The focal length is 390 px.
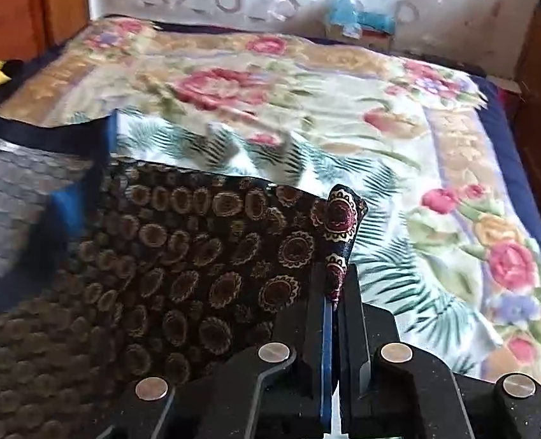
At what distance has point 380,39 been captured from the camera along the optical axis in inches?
60.40

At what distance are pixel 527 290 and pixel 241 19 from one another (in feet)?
5.97

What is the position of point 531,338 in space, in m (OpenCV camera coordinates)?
(0.386, 0.197, 0.487)

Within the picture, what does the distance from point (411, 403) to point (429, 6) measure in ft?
6.43

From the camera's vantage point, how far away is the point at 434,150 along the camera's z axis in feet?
2.76

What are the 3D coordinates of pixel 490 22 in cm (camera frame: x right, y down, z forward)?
(106.1, -95.9, 152.8)

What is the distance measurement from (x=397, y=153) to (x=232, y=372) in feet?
2.68

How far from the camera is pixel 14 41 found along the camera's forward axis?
98.7 centimetres

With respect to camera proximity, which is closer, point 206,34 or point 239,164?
point 239,164

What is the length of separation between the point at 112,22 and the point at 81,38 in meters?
0.14

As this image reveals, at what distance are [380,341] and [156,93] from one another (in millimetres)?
988

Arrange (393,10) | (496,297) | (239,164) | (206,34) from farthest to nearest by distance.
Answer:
(393,10) > (206,34) > (239,164) > (496,297)

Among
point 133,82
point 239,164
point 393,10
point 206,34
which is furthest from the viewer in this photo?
point 393,10

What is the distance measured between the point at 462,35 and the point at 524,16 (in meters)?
0.36

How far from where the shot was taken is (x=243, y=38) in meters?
1.21

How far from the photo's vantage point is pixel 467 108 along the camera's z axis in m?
0.99

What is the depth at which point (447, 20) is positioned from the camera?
1579mm

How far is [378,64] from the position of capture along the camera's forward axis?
3.731 ft

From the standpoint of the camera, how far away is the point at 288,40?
47.18 inches

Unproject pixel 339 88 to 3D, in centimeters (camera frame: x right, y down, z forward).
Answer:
(18.4, -35.7, 101.7)

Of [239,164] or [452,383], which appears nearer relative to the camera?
[452,383]

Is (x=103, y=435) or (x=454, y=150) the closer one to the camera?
(x=103, y=435)

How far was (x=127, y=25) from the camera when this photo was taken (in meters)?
1.23
